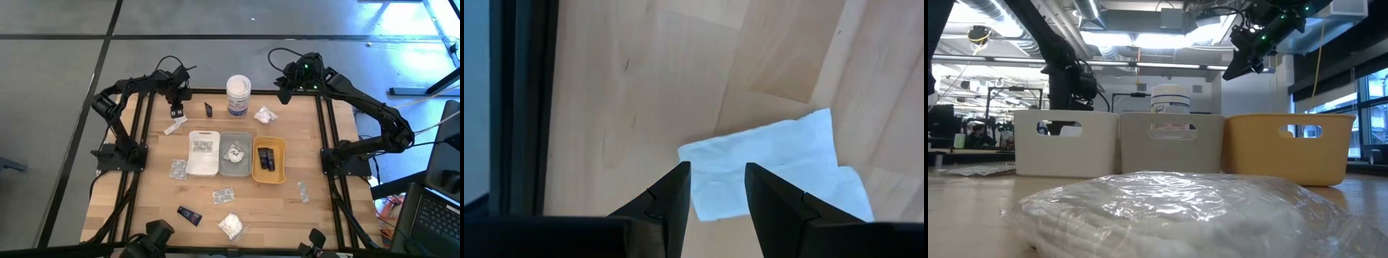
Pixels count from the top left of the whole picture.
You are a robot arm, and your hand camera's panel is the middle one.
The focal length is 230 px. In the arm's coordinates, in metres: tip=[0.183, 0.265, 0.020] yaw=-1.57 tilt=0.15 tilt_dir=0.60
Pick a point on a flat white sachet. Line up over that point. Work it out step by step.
Flat white sachet: at (773, 161)
Spot straight below the gripper: (717, 152)
Gap right in the image ≈ 0.033 m
Gap up in the image ≈ -0.005 m
Image right, in the arm's axes = (cos(yaw), sin(yaw)) = (cos(-1.57), sin(-1.57)) = (0.001, -1.000)
Image up, in the arm's axes = (-sin(yaw), cos(yaw)) = (1.000, 0.001)
Move = gap right × image right + gap up × image up = 0.033 × (0.001, -1.000) + (-0.005) × (1.000, 0.001) = (-0.005, -0.033) m
New position = tip + move = (0.183, 0.265) + (-0.005, -0.033) = (0.178, 0.232) m
Length of the move = √((-0.005)² + (-0.033)²) = 0.033 m
Lined up already (within 0.02 m)? 0.033 ≥ 0.02, so no
